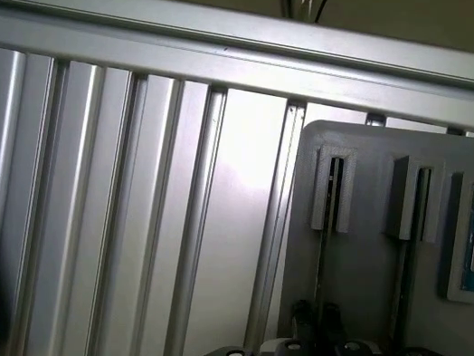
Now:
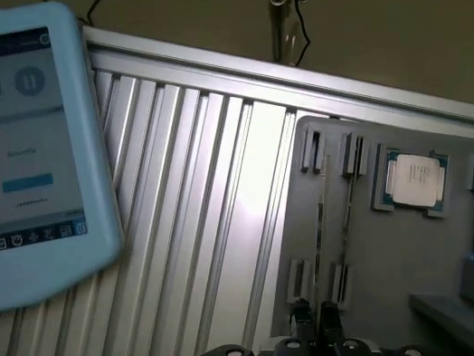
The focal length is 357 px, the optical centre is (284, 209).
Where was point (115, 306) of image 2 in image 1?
out of view
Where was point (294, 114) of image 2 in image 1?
[302, 110]
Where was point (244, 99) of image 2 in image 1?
[212, 84]
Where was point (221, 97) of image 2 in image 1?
[169, 81]
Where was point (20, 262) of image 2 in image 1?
out of view
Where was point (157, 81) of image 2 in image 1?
[56, 56]
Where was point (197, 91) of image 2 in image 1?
[126, 72]
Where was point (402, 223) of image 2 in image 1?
out of view
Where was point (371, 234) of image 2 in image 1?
[436, 336]
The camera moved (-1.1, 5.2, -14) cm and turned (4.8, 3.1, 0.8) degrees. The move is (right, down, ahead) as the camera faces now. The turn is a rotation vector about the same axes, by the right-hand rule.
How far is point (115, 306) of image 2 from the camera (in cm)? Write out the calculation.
In image 1: out of view, so can't triangulate
Estimated depth ≈ 30.9 cm
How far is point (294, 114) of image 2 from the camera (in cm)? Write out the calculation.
In image 1: (302, 110)
Lens distortion: small
With the camera's turn undone = (302, 110) rotated by (-4.8, -3.1, -0.8) degrees = (281, 142)
Disparity in y = 142 - 114 = 28 px
Pixels from centre = 142 - 209 = -67 px
Depth = (focal length · move down - pixels from centre · move ahead) / disparity = (357 · 5.2 - (-67) · (-14)) / 28 = (1856.4 - 938) / 28 = 918.4 / 28 = 32.8 cm
